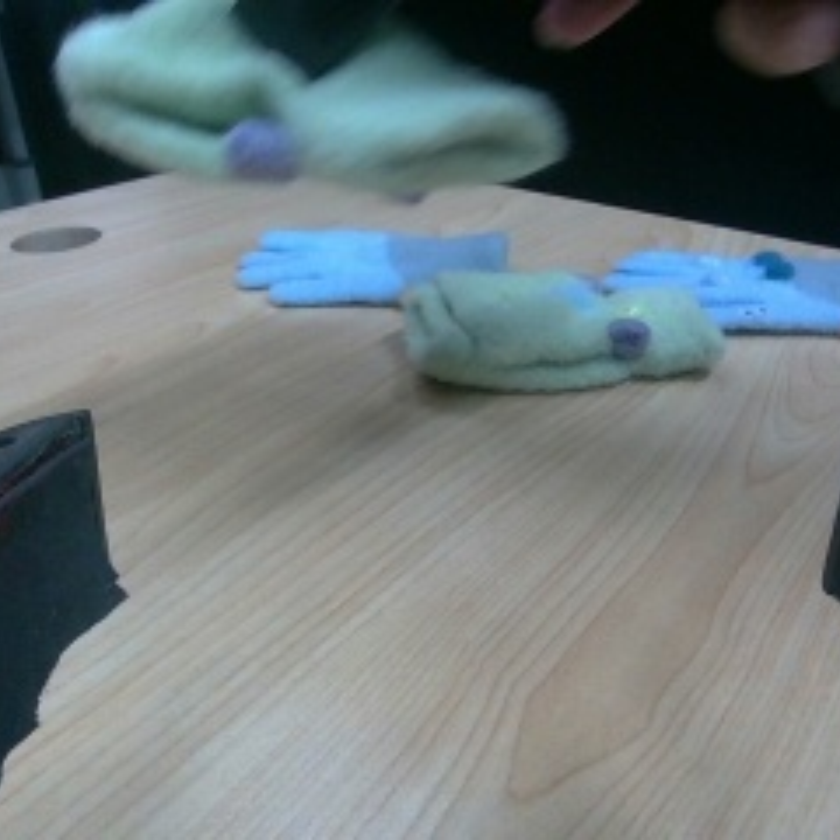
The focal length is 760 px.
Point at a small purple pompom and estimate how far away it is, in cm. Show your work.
Pixel: (257, 141)
Endpoints: (225, 150), (295, 150)
Size in pixels = 295 - 225 = 70 px
Actual size ≈ 1.5 cm
Distance = focal length * actual size / size in pixels = 760 * 1.5 / 70 = 16.3 cm
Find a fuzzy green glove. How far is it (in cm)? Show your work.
Pixel: (505, 330)
Endpoints: (407, 332), (719, 332)
Size in pixels = 719 - 407 = 312 px
Actual size ≈ 11.5 cm
Distance = focal length * actual size / size in pixels = 760 * 11.5 / 312 = 28.0 cm
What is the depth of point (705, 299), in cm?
32.0
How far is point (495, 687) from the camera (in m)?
0.16
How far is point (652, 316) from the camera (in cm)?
28.4
